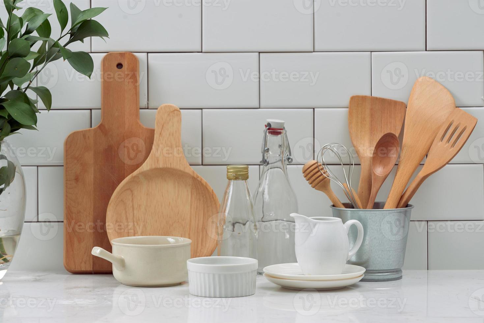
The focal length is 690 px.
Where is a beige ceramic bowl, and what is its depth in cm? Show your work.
Position in the image: (148, 260)
Edge pixels: (91, 252), (185, 261)
Size in pixels = √((185 - 91)² + (261 - 252)²) = 94 px
True size ≈ 13.2 cm
Distance = focal length · true size / size in pixels = 690 · 13.2 / 94 = 96.9 cm
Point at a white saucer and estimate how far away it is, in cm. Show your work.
Position in the image: (298, 275)
Edge pixels: (264, 271), (362, 274)
Size in pixels = √((362 - 264)² + (274 - 271)²) = 98 px
True size ≈ 14.0 cm
Distance = focal length · true size / size in pixels = 690 · 14.0 / 98 = 98.6 cm
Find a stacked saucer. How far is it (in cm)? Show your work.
Position in the image: (311, 281)
Edge pixels: (264, 276), (361, 279)
Size in pixels = √((361 - 264)² + (279 - 276)²) = 97 px
True size ≈ 13.2 cm
Distance = focal length · true size / size in pixels = 690 · 13.2 / 97 = 93.9 cm
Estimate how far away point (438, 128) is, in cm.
107.6
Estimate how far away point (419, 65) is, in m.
1.128
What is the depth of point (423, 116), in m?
1.084
